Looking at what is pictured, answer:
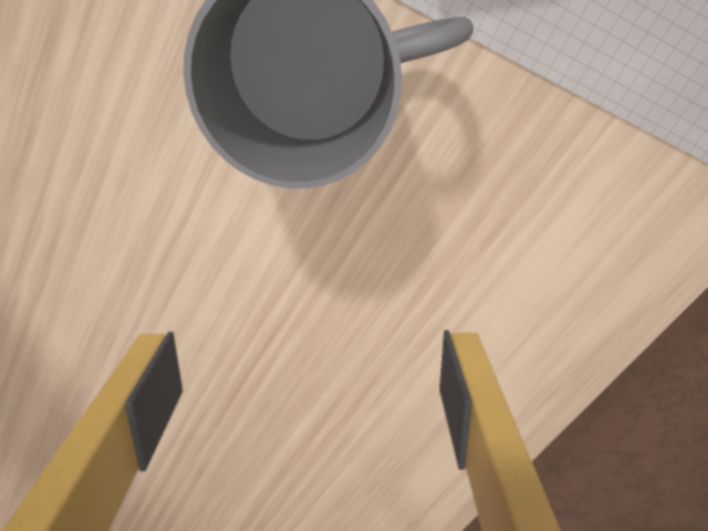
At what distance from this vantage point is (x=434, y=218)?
332mm

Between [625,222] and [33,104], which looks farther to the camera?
[625,222]

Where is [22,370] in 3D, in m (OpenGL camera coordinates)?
(-0.240, -0.076, -0.383)

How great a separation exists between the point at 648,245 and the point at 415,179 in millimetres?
159

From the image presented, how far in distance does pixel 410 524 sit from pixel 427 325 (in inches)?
8.11

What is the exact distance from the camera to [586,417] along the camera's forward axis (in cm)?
124.5

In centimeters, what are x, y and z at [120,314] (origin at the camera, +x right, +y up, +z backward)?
(-16.0, -3.4, -36.3)

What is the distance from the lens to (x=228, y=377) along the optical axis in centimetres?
38.8

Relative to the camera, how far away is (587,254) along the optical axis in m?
0.34

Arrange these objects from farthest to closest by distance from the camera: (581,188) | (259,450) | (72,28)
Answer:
(259,450) → (581,188) → (72,28)

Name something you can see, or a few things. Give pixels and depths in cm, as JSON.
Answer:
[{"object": "mug", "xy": [302, 83], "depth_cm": 29.0}]

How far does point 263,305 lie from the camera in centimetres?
36.0

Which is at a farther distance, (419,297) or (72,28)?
(419,297)

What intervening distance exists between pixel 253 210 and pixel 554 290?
0.21 metres

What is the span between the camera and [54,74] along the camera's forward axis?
293 mm

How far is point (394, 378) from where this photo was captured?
389 mm

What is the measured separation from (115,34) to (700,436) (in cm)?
148.1

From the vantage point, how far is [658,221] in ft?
1.10
